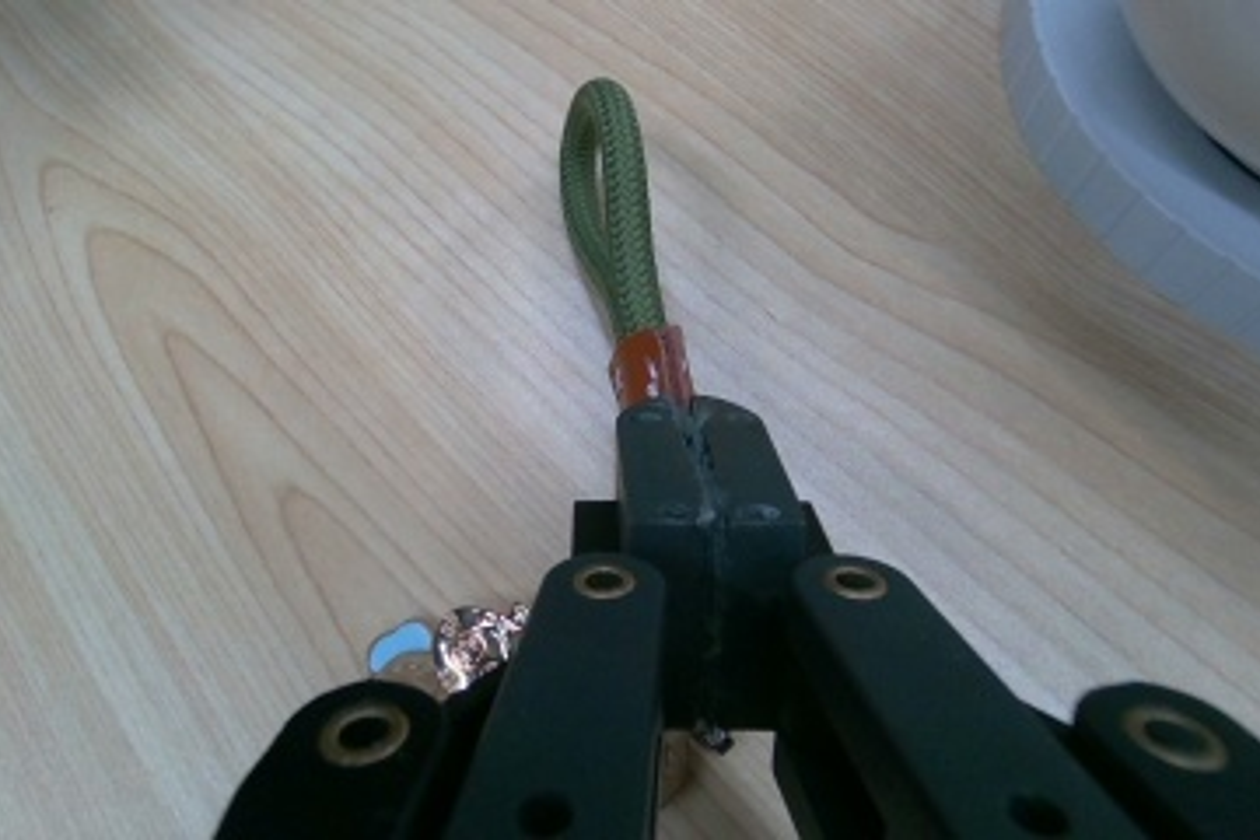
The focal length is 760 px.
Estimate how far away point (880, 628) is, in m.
0.066
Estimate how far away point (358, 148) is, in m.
0.180
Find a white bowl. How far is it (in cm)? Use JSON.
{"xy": [1254, 61], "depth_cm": 10.5}
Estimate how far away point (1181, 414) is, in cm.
13.8
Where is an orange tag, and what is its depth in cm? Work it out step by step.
Position in the image: (652, 365)
Edge pixels: (614, 375), (687, 363)
Apparent size = sqrt((687 - 614)**2 + (375 - 363)**2) = 74 px
Physical size ~ 1.1 cm
Distance = focal length * physical size / apparent size = 760 * 1.1 / 74 = 11.3 cm
